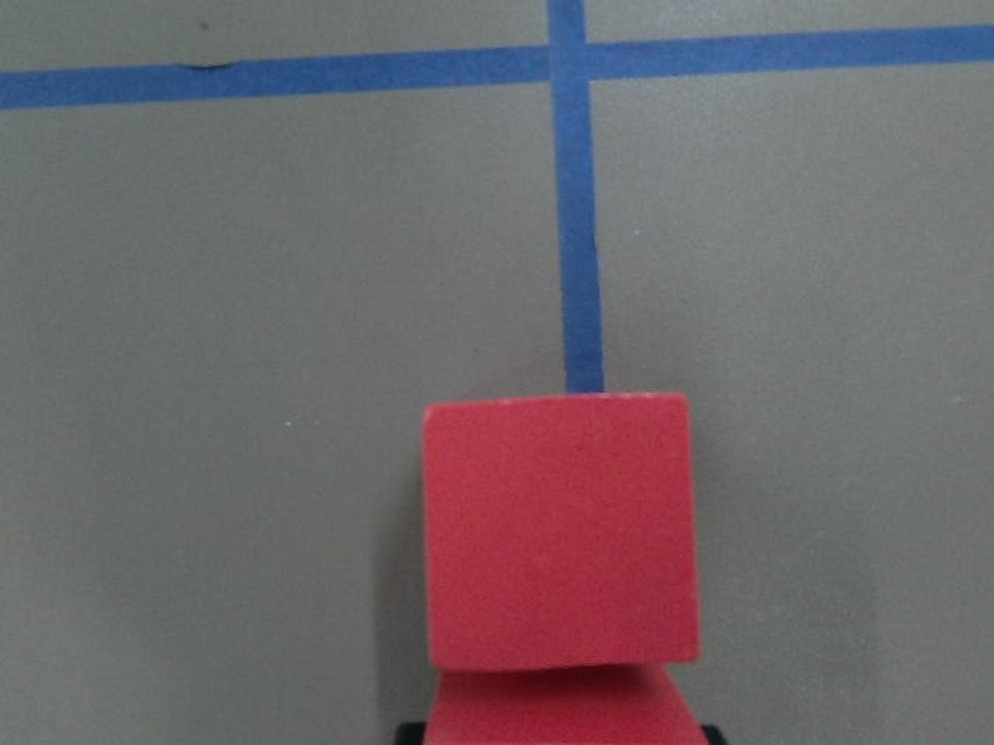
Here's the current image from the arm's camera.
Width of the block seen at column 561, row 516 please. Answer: 4.9 cm.
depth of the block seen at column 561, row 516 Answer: 13.3 cm.
